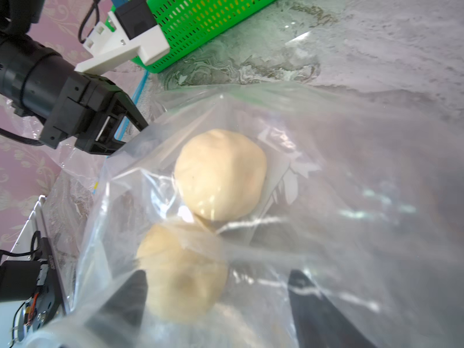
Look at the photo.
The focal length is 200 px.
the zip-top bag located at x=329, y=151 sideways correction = Right: 91 mm.
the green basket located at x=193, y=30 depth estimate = 294 mm.
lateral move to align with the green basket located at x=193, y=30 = Left: 37 mm.
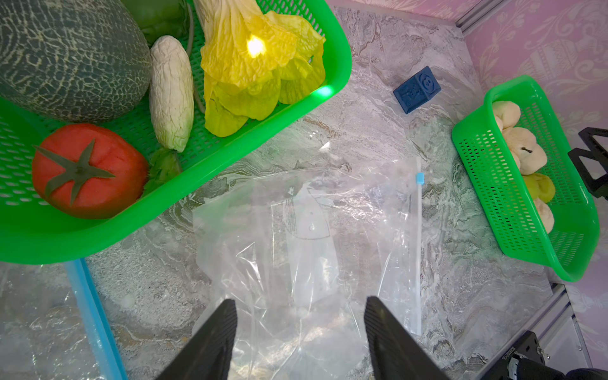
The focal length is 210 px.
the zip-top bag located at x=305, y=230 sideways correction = Right: 6 mm.
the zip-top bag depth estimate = 314 mm.
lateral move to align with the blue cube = Right: 222 mm.
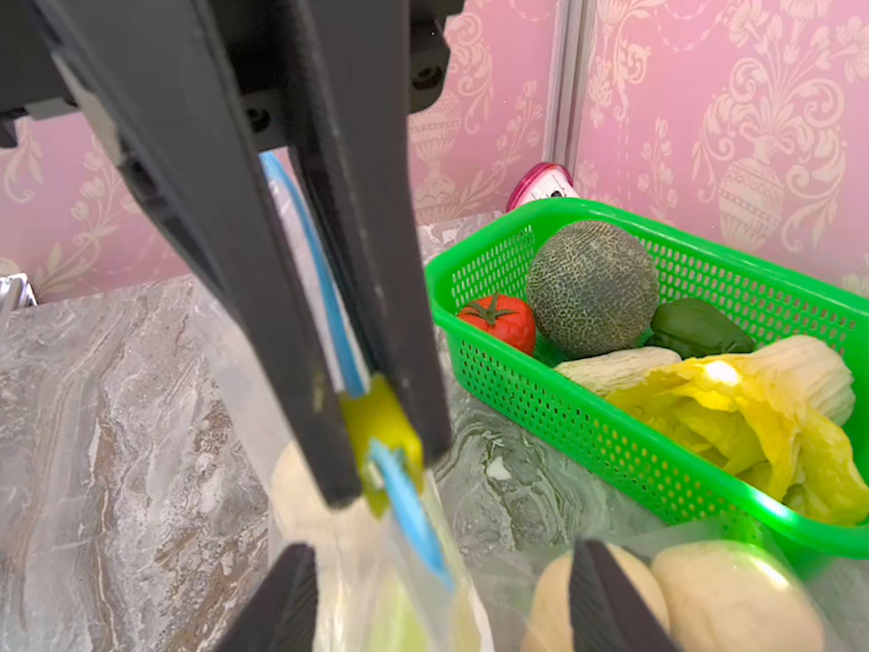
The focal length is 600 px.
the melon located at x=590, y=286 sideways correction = Right: 127 mm.
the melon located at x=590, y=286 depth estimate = 511 mm.
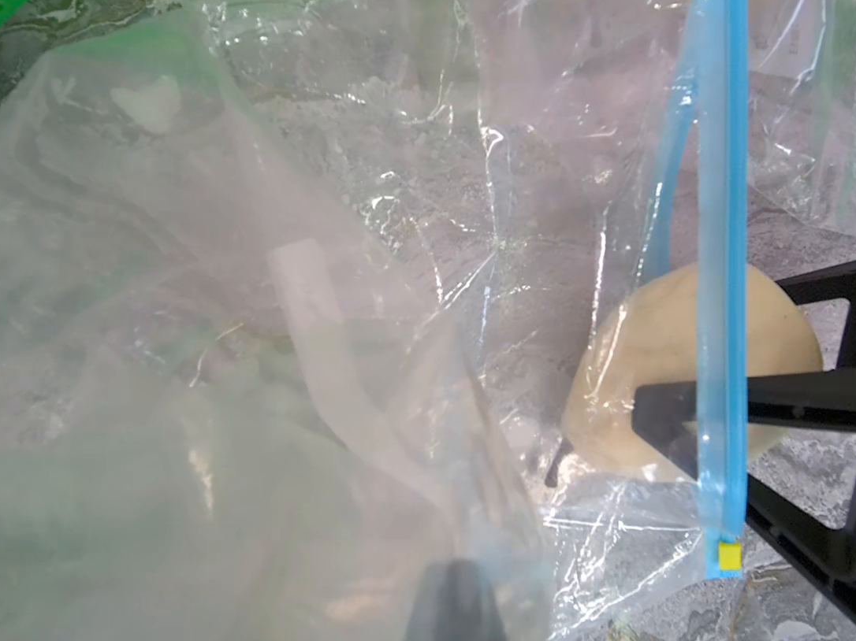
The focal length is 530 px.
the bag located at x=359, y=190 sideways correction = Left: 36 mm.
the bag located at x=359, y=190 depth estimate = 202 mm.
